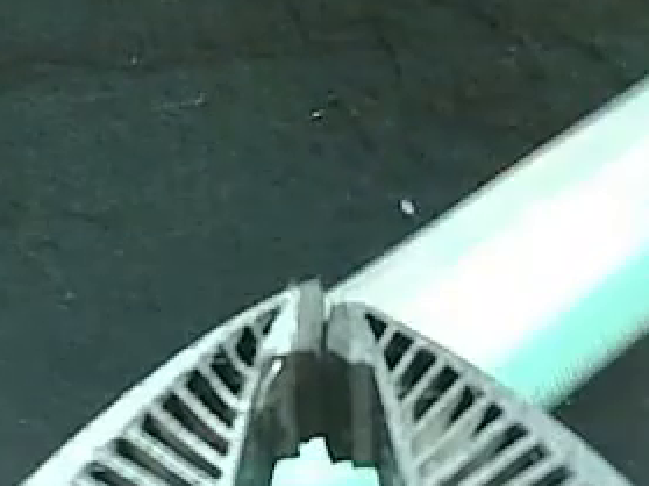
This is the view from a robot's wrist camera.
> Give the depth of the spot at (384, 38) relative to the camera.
It's 42.0 cm away.
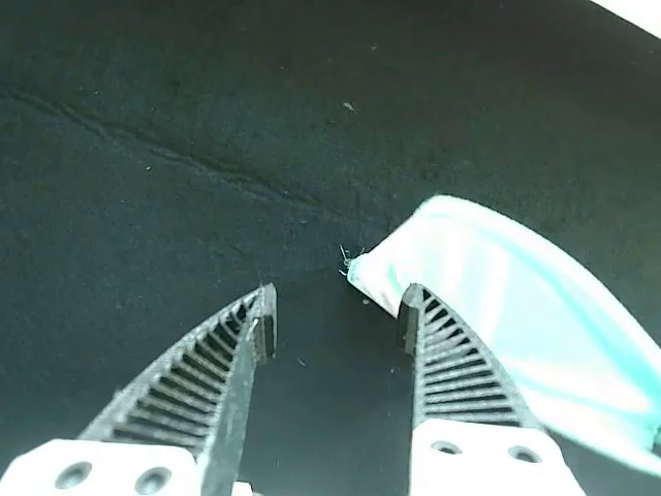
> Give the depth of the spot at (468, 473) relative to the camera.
It's 7.1 cm away.
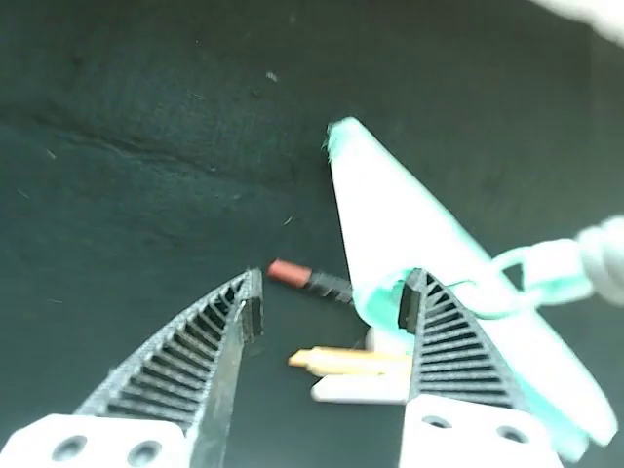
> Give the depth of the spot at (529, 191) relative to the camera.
It's 30.3 cm away.
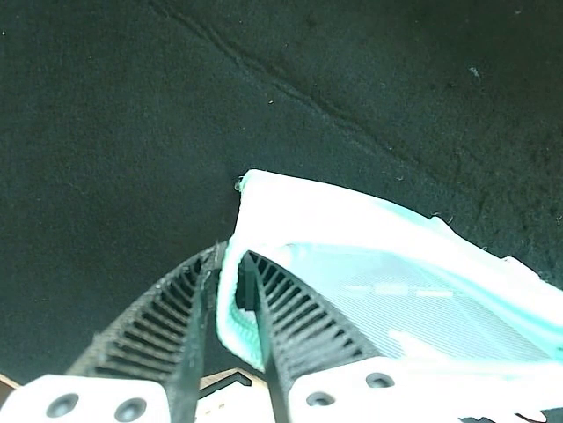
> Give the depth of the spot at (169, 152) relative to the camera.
It's 28.0 cm away.
